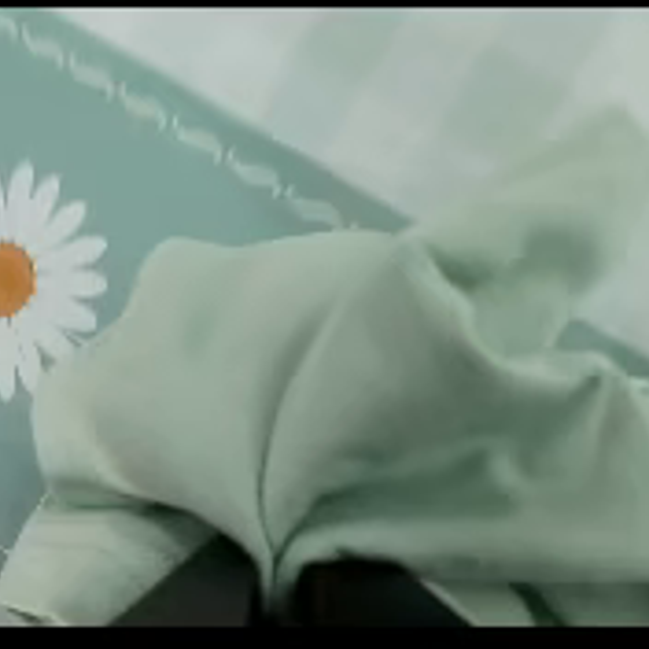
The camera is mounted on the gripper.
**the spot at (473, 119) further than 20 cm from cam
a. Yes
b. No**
a

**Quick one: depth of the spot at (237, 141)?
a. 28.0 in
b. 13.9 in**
b

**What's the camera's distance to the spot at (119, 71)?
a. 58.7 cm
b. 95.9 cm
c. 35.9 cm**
c

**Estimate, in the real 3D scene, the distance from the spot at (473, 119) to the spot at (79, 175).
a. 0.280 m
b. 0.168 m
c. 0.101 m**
b

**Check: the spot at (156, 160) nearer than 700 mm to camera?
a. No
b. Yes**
b

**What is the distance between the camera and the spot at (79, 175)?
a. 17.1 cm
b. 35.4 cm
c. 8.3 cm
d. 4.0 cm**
b

